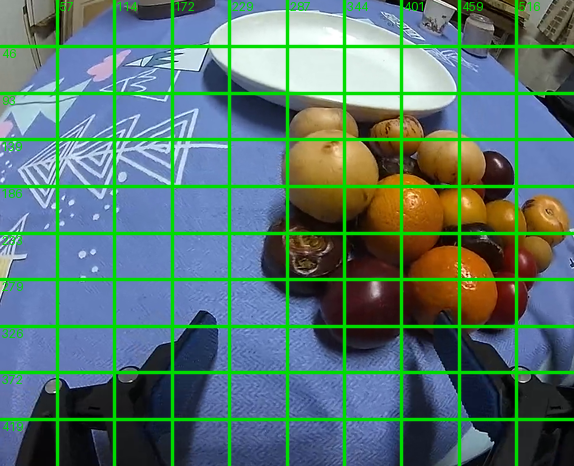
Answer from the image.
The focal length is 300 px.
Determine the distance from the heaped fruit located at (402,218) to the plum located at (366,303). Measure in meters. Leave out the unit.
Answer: 0.046
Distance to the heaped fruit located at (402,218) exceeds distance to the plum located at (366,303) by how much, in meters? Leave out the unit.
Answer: 0.022
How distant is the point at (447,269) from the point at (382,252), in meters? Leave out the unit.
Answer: 0.034
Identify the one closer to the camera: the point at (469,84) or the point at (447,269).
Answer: point at (447,269)
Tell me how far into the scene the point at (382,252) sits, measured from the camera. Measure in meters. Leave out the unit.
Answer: 0.139
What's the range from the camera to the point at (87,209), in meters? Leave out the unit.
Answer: 0.161
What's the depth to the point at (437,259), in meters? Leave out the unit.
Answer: 0.120
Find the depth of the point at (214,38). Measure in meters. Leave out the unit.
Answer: 0.240
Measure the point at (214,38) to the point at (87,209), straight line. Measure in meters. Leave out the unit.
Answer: 0.197
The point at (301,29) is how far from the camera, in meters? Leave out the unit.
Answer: 0.322
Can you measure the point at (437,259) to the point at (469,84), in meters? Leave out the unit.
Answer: 0.382
